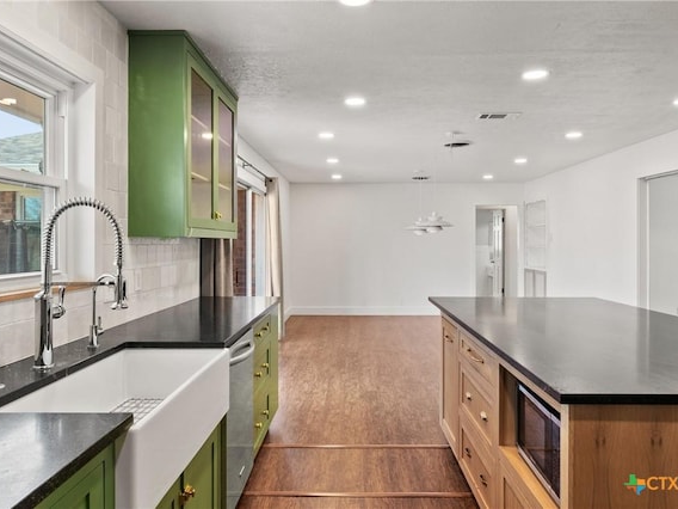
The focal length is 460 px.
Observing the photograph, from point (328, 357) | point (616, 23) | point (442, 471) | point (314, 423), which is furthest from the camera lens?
point (328, 357)

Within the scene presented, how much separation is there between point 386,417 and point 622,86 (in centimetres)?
304

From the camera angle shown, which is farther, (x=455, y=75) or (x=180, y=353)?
(x=455, y=75)

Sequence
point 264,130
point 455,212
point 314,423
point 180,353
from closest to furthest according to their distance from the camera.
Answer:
1. point 180,353
2. point 314,423
3. point 264,130
4. point 455,212

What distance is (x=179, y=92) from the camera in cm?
245

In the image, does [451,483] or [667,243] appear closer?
[451,483]

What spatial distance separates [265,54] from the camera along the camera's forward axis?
2.75 meters

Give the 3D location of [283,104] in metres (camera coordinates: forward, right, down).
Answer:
(3.74, -0.45, -1.22)

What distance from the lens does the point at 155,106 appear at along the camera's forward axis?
2451 millimetres

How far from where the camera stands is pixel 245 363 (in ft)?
7.68

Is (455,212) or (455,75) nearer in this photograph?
(455,75)

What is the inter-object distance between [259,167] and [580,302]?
404 centimetres

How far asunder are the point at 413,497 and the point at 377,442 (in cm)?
69

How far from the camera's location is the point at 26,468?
2.80 ft

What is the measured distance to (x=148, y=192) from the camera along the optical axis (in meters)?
2.45

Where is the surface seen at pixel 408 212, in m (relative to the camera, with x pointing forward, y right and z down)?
(8.88, 1.36, -0.82)

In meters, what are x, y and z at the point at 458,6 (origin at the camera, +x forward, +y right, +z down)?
(2.19, 0.58, -1.19)

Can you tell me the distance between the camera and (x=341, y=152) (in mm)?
5766

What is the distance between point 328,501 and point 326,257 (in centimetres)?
659

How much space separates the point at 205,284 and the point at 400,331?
4295 mm

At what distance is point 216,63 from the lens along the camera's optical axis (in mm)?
2882

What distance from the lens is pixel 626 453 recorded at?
1.27 meters

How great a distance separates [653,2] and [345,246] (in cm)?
696
